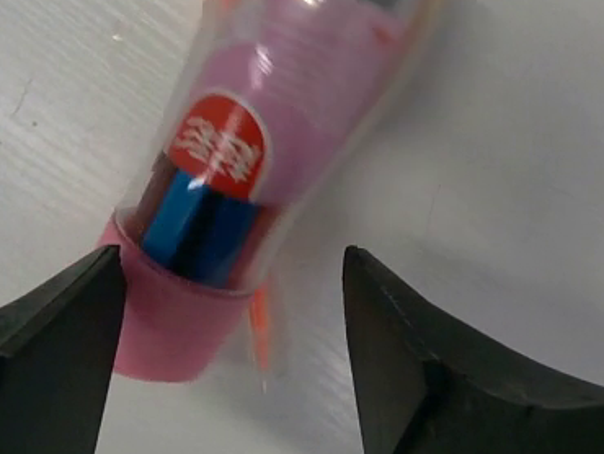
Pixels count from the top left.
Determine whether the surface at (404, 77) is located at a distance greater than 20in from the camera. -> nope
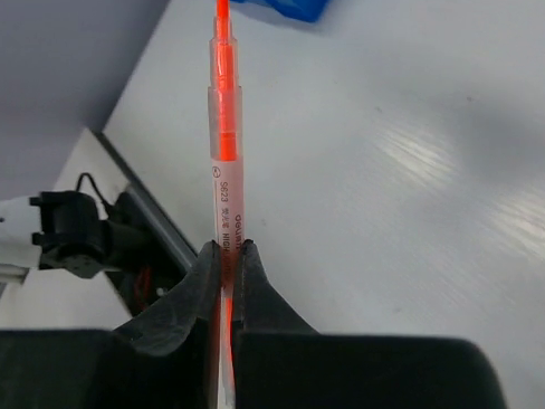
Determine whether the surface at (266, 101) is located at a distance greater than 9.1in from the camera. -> yep
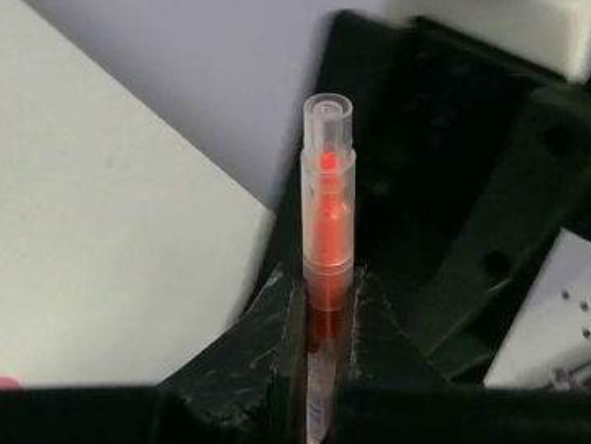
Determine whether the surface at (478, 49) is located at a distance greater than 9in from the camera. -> nope
